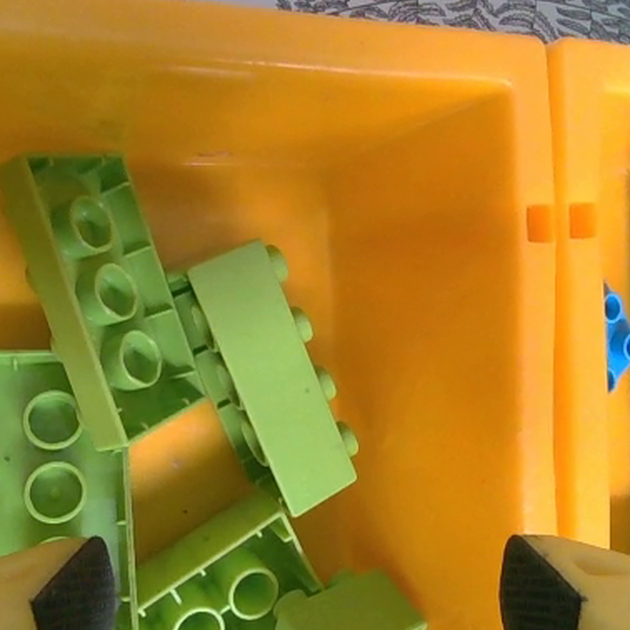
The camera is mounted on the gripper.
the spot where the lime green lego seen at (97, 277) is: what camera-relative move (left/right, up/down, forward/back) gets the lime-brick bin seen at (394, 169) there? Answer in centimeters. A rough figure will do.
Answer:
Left 7 cm, down 3 cm and back 1 cm.
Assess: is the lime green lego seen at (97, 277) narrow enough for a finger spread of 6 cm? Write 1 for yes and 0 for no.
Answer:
1
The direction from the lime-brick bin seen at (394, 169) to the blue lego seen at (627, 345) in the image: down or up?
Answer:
Down.
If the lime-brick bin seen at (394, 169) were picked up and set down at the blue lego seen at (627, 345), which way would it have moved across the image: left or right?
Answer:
Right.
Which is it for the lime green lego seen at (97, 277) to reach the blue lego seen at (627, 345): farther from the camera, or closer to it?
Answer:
Farther.
